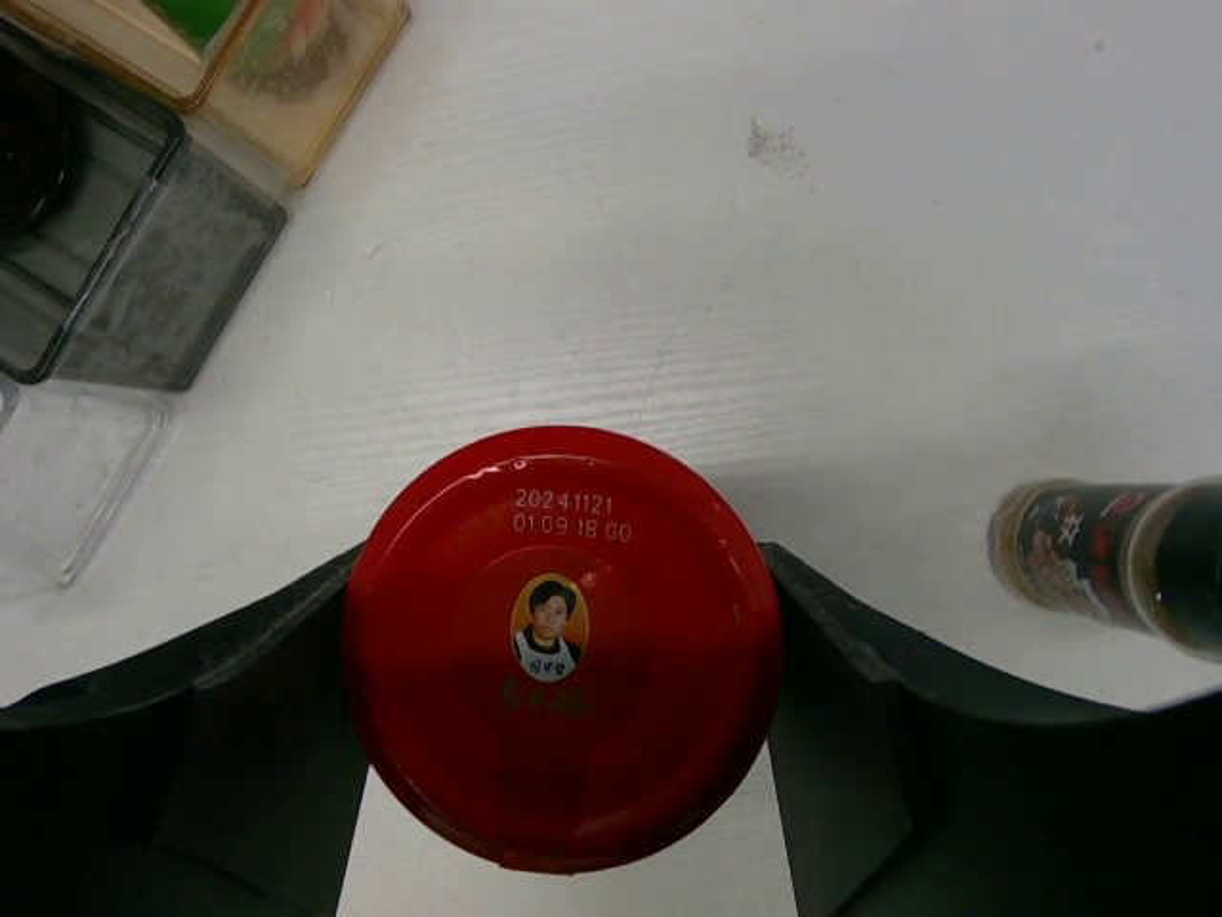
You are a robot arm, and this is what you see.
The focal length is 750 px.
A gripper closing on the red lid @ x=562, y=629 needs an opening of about 6.4 cm.
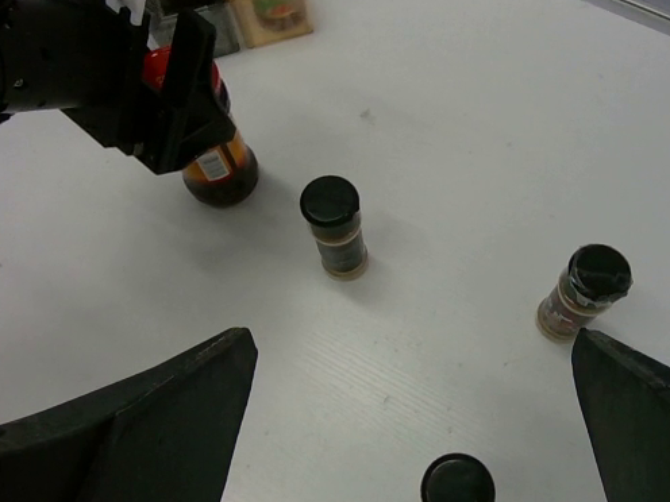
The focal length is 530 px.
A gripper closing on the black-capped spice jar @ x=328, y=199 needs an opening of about 3.4 cm.
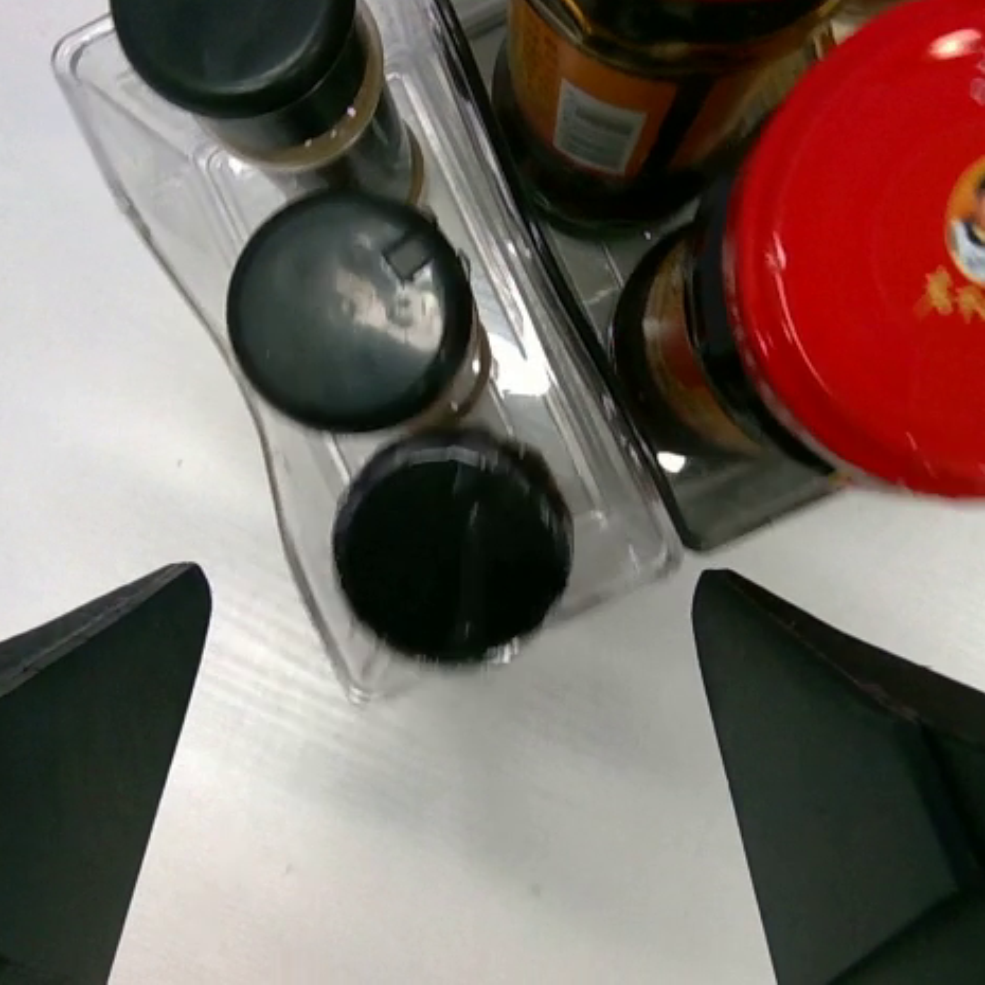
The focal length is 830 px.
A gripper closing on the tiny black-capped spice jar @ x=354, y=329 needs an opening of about 4.0 cm.
